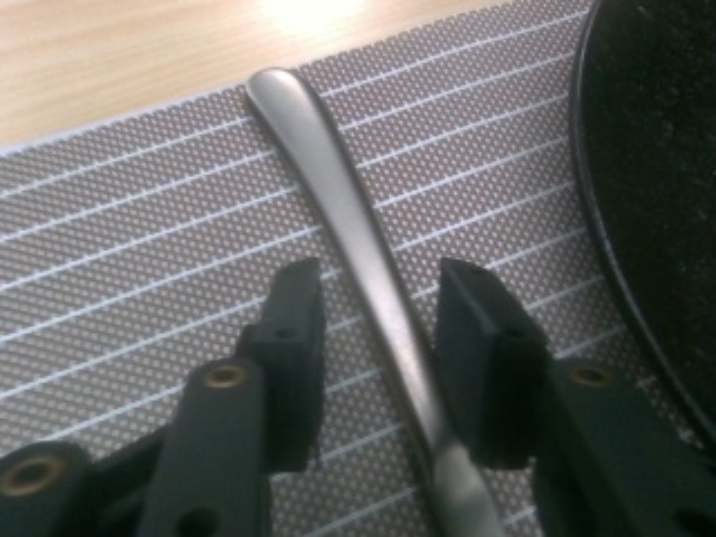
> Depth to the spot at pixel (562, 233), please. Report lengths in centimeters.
About 12.4 cm.
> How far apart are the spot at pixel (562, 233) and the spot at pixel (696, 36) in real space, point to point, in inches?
About 2.5 in.
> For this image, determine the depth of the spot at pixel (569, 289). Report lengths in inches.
About 4.7 in.
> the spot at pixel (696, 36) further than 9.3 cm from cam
Yes.
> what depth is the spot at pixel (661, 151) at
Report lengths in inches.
About 4.5 in.
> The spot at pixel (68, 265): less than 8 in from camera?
Yes.
